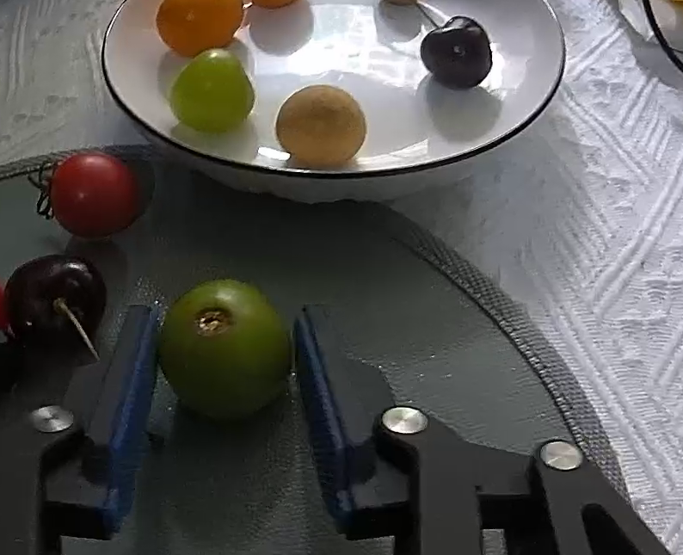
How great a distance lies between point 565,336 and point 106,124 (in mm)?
183

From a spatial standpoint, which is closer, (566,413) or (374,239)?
(566,413)

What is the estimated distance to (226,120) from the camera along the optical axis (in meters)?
0.166

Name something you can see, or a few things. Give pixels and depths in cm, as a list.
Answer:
- green fruit (225, 348): 11.0 cm

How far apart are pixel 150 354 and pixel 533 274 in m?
0.111

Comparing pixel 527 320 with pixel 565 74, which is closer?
pixel 527 320

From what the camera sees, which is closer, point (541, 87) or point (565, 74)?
point (541, 87)

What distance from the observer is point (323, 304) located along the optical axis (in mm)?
147

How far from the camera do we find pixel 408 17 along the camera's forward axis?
21.4 cm

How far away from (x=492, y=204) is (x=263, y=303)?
0.088 m

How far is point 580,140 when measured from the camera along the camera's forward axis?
18.2 cm

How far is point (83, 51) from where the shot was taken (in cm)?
21.7

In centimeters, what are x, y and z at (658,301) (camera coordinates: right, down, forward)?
(10.2, 1.2, 14.8)

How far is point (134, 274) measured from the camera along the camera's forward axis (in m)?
0.151

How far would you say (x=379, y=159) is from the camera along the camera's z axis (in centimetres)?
16.9

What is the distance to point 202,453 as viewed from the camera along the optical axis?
0.124 m

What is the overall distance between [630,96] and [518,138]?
0.066m

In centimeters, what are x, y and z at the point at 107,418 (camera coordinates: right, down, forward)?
(-3.7, 2.5, 7.9)
